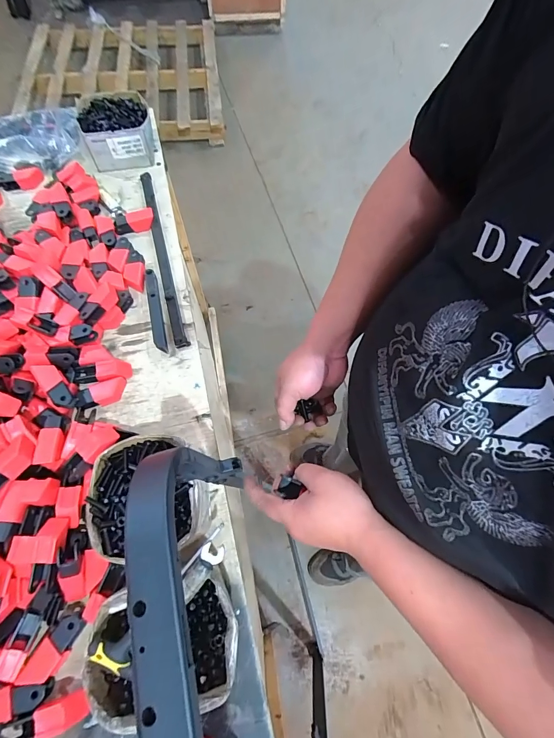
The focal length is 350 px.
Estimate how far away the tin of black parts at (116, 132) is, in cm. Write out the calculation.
Edge pixels: (117, 92), (117, 170)
Actual size ≈ 19.9 cm
Size in pixels = 170 - 92 = 78 px
Distance = focal length * actual size / size in pixels = 350 * 19.9 / 78 = 89.3 cm
